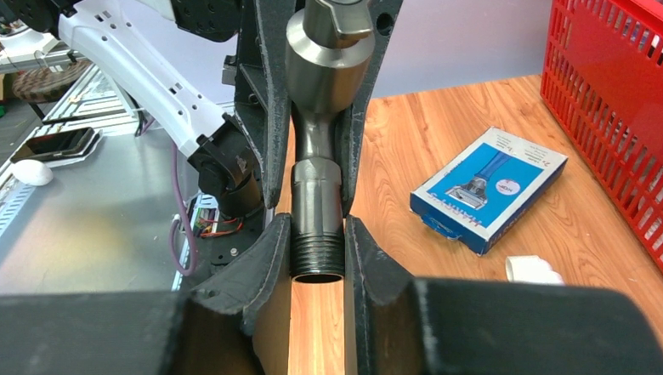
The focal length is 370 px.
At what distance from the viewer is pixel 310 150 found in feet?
0.451

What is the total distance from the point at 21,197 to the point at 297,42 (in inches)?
30.23

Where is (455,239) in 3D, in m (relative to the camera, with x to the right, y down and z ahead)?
(0.156, 0.065, 0.468)

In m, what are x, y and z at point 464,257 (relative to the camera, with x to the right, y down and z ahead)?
(0.162, 0.085, 0.452)

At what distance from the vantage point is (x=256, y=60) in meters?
0.178

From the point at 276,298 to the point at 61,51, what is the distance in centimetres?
131.9

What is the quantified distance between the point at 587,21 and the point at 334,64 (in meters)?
0.490

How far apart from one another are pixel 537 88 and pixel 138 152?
754 millimetres

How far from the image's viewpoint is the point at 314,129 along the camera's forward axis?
0.455ft

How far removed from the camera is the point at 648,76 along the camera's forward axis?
37.0cm

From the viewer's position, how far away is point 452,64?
73.3 cm

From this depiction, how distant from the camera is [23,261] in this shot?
0.539 metres

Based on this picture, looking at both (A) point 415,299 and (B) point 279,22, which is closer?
(A) point 415,299

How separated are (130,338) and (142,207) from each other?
24.65 inches

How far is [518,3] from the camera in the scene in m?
0.657

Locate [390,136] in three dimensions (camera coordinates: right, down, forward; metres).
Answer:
(0.101, -0.088, 0.629)

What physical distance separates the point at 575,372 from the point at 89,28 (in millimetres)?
477

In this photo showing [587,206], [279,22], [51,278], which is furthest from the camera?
[51,278]

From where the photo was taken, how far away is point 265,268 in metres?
0.091

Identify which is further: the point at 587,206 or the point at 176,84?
the point at 587,206

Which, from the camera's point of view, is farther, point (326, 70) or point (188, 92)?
point (188, 92)

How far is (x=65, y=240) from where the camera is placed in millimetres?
557

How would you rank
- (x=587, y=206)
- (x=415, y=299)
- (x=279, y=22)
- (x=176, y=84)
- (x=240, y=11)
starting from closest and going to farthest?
(x=415, y=299)
(x=279, y=22)
(x=240, y=11)
(x=176, y=84)
(x=587, y=206)
